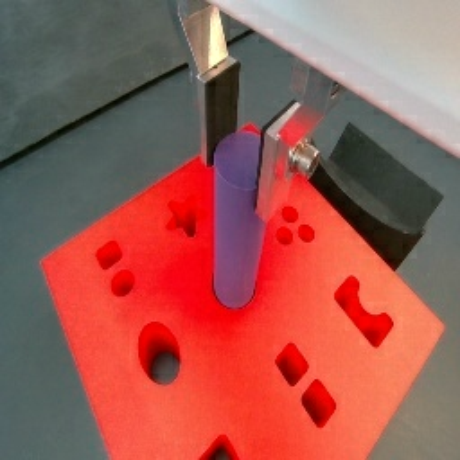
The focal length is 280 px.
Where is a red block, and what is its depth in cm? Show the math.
Pixel: (329, 342)
Edge pixels: (58, 309), (428, 309)
Size in the image = 428 − 58 = 370 px
Real size ≈ 28.5 cm
Depth = focal length × real size / size in the image = 280 × 28.5 / 370 = 21.6 cm
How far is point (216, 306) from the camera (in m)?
0.215
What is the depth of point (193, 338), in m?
0.203
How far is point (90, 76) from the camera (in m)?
0.361
